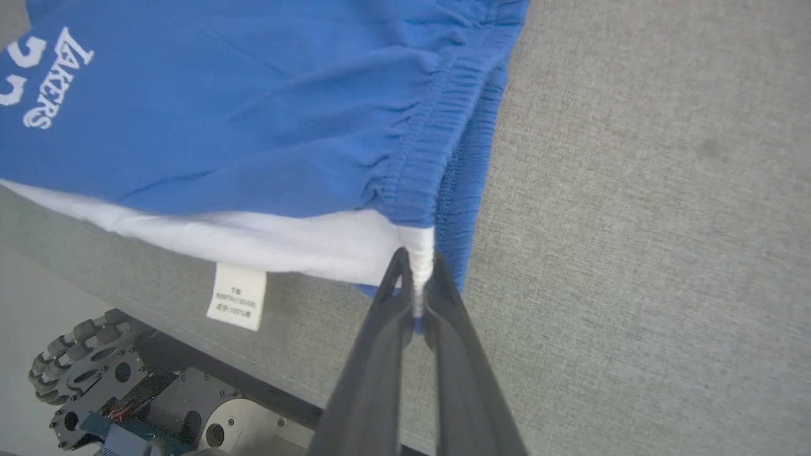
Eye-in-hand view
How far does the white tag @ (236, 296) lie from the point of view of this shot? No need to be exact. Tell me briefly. The estimated depth of the white tag @ (236, 296) from the camera is 13 cm.
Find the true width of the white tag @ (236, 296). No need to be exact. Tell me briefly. Edge to edge, the white tag @ (236, 296) spans 2 cm.
